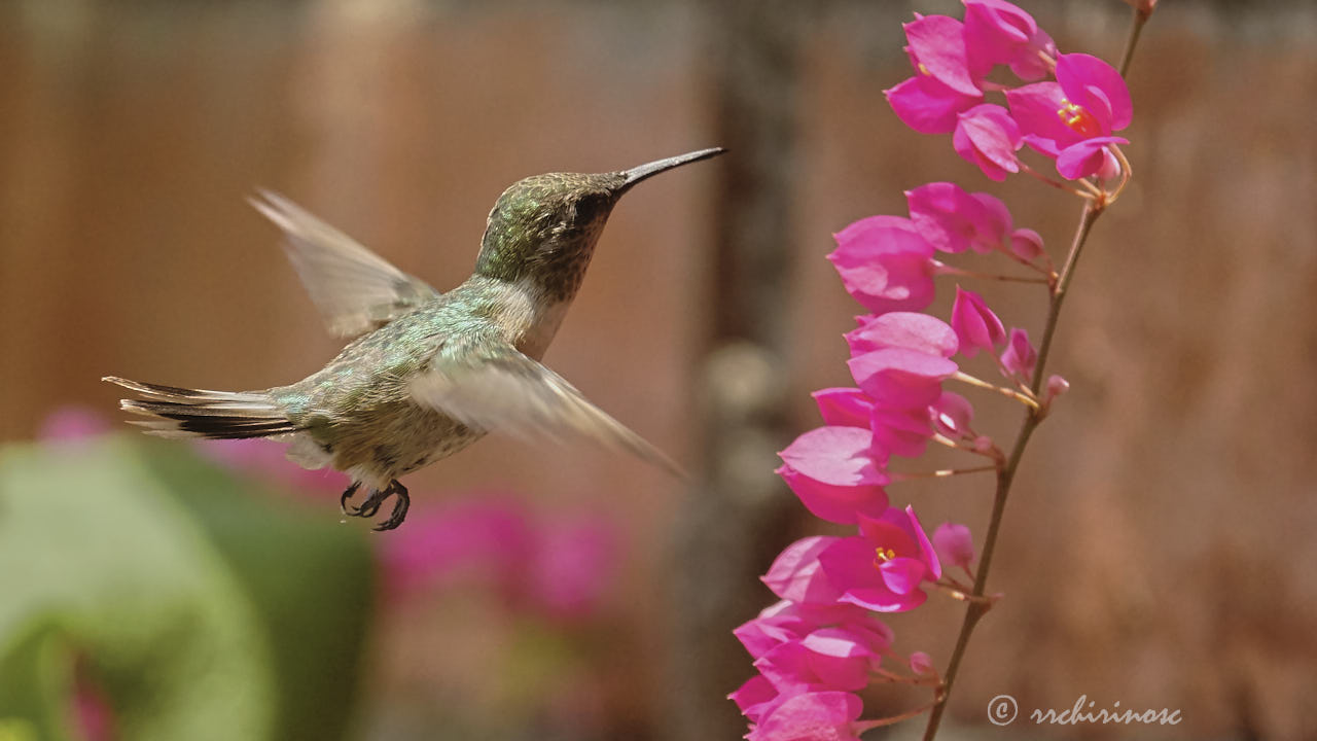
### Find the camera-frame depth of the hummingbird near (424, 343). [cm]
25.2

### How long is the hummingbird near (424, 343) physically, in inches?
3.3

